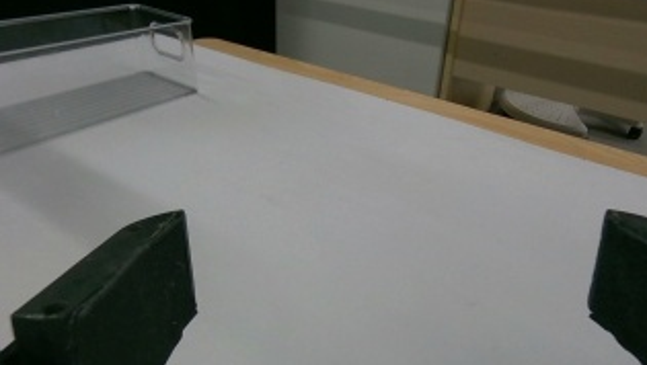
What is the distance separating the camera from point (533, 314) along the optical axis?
8.82 inches

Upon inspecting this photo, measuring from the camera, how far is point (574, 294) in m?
0.237

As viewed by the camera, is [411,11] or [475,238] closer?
[475,238]

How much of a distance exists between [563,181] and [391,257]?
17.6cm

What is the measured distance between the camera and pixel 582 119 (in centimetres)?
183.5

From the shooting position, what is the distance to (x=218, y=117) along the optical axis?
16.94 inches

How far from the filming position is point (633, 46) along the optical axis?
1149 mm

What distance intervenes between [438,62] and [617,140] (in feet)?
2.924

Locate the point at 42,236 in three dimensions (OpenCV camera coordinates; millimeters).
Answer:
(-168, 33, 275)

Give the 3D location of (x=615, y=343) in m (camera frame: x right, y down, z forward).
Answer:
(0.145, 0.080, 0.208)

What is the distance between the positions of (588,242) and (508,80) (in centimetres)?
125.7

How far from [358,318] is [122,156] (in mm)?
241

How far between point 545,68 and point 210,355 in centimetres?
139.2

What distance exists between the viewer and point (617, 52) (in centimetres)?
117.9

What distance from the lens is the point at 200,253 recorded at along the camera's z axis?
264 millimetres

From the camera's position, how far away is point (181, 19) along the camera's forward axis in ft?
1.487

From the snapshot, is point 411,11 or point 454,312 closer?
point 454,312

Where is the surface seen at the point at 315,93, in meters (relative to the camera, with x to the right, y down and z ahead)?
(-0.008, -0.097, 0.493)

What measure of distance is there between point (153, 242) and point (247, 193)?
0.787 ft

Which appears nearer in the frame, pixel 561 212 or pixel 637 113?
pixel 561 212

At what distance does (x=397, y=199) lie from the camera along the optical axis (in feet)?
1.037

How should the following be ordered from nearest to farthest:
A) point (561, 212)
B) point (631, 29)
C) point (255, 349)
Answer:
point (255, 349) → point (561, 212) → point (631, 29)

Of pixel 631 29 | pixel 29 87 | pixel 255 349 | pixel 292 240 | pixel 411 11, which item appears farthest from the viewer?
pixel 411 11
